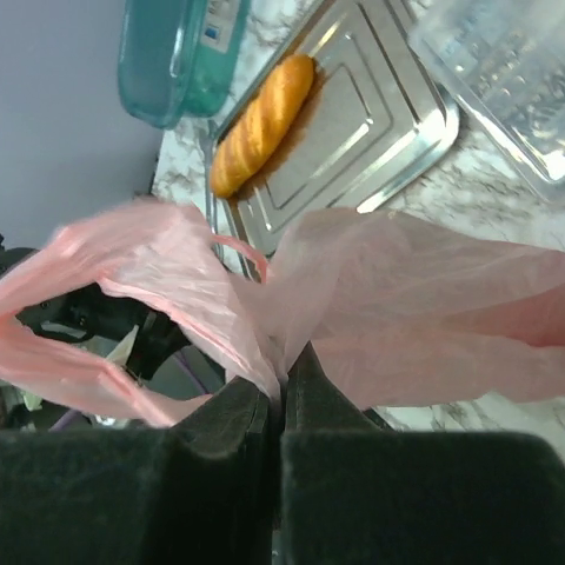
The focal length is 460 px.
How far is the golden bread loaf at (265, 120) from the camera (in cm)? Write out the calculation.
Physical size: about 21.5 cm
Opposite edges: (215, 193), (310, 57)
Size in pixels = sqrt((310 - 215)^2 + (193 - 57)^2) = 166 px
Distance from the camera = focal length * physical size / size in pixels = 460 * 21.5 / 166 = 59.6 cm
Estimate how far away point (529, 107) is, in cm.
36.0
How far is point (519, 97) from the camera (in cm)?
36.5
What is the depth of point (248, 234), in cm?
64.0
